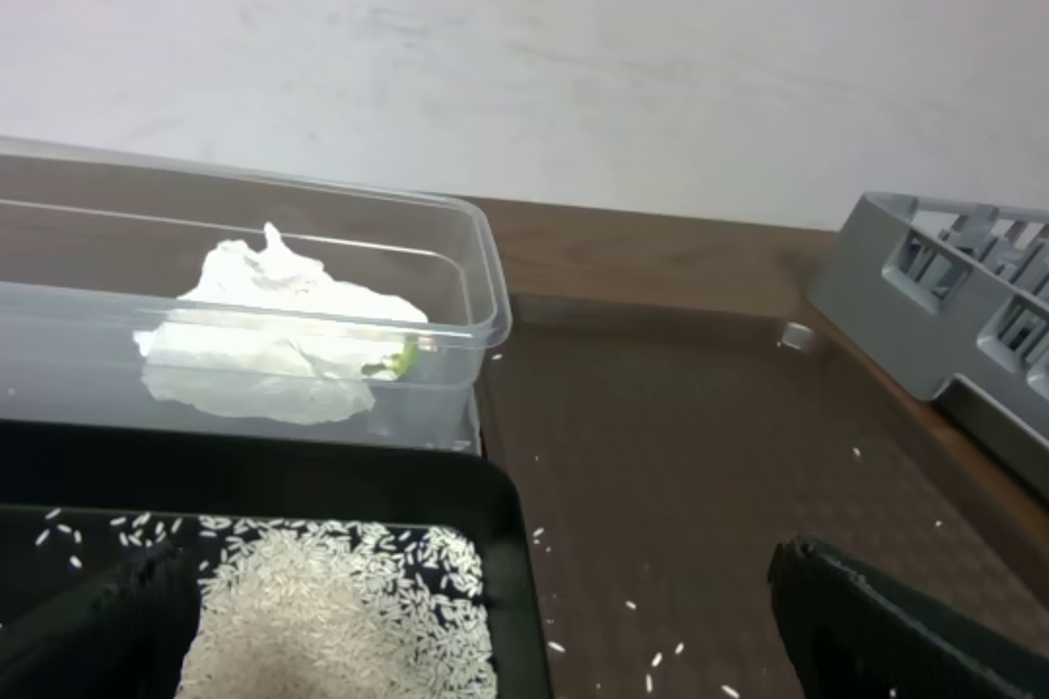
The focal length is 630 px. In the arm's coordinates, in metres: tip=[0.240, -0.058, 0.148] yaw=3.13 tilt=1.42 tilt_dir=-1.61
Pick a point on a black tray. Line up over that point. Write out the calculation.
Black tray: pixel (16, 468)
Going straight down, the gripper lands: below the image
Error right in the image ~ -0.161 m
Error up in the image ~ 0.119 m
Image right, in the arm's axes = (cos(yaw), sin(yaw)) = (cos(3.13), sin(3.13)) = (-1.000, 0.012)
Image up, in the arm's axes = (-sin(yaw), cos(yaw)) = (-0.012, -1.000)
Move = error right * image right + error up * image up = -0.161 * (-1.000, 0.012) + 0.119 * (-0.012, -1.000) = (0.160, -0.121) m
Target = tip + move = (0.240, -0.058) + (0.160, -0.121) = (0.400, -0.179) m
Distance to move = sqrt(0.160**2 + (-0.121)**2) = 0.201 m
Lined up already (within 0.02 m)? 0.201 >= 0.02, so no
